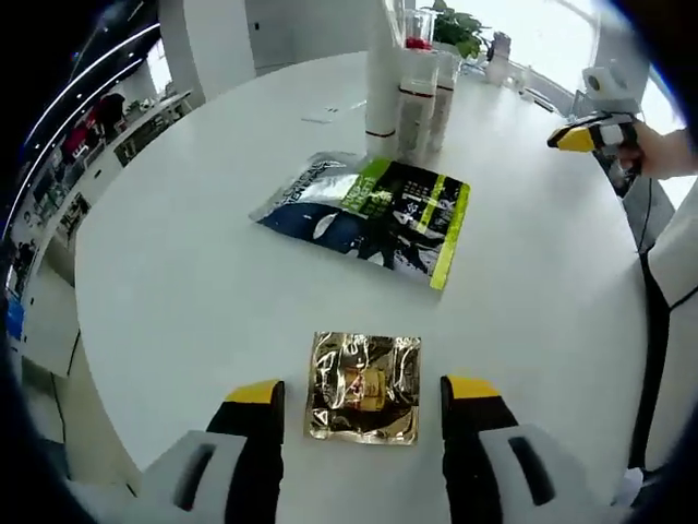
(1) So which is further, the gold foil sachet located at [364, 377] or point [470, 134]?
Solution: point [470, 134]
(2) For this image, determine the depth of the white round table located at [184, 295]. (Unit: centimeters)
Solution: 14.4 centimeters
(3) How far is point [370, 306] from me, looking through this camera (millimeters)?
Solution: 140 millimeters
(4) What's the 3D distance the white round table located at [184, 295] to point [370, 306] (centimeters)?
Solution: 14.5 centimeters
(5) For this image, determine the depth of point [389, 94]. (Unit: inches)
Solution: 5.5 inches
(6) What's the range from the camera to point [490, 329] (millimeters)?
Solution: 130 millimeters
